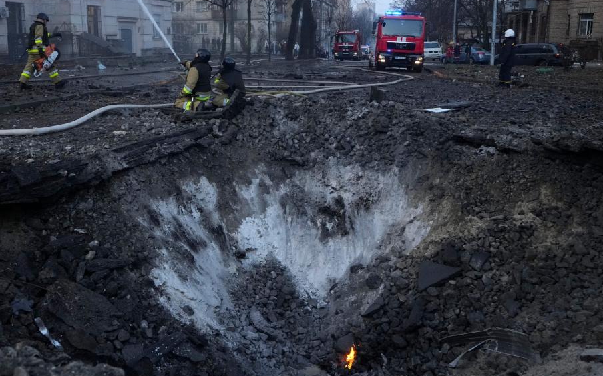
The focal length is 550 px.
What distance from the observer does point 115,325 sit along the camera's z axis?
4780mm

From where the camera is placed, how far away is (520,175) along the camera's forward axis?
6.91m

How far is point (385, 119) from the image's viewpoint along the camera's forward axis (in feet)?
28.7

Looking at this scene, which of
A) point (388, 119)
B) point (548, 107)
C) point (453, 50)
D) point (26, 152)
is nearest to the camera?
point (26, 152)

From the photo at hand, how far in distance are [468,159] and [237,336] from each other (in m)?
3.88

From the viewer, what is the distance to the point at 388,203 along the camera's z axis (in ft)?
25.8

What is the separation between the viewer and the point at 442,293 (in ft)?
20.1

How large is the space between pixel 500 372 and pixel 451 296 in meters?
1.23

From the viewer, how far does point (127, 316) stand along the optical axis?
506 centimetres

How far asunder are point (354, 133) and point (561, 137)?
317cm

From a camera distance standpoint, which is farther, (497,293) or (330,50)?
(330,50)

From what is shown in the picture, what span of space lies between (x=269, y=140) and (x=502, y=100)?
19.1 ft

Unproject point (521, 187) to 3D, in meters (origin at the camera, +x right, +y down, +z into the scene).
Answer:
(2.73, -0.01, 6.82)

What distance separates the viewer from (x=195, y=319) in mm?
5755

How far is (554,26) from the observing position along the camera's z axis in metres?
38.2

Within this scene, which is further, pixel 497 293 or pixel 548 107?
pixel 548 107

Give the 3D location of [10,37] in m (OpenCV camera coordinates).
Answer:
(-13.80, -7.17, 25.94)

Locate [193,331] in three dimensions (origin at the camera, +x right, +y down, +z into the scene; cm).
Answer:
(-108, 144, 548)

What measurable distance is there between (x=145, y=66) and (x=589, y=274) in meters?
23.5

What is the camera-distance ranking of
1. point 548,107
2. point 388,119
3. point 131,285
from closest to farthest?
point 131,285 < point 388,119 < point 548,107

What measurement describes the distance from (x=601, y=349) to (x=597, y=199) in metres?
2.36

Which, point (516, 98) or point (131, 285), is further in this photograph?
point (516, 98)

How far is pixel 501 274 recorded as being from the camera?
236 inches
